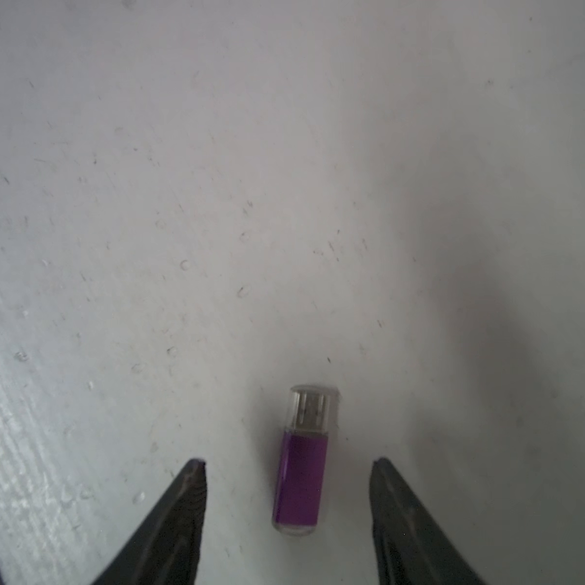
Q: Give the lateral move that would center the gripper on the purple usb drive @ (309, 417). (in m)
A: Right 0.008 meters
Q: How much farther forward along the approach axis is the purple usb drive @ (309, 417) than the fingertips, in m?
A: 0.035 meters
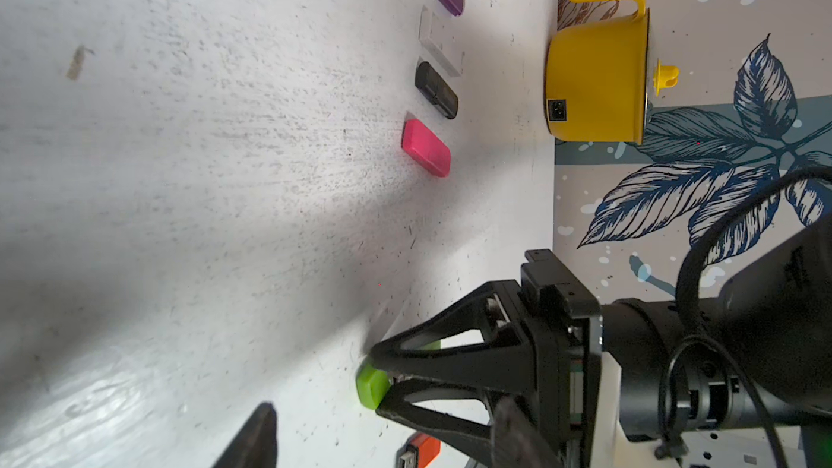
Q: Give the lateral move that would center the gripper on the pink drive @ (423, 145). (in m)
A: Right 0.024 meters
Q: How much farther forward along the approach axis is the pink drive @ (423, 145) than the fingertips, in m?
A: 0.164 meters
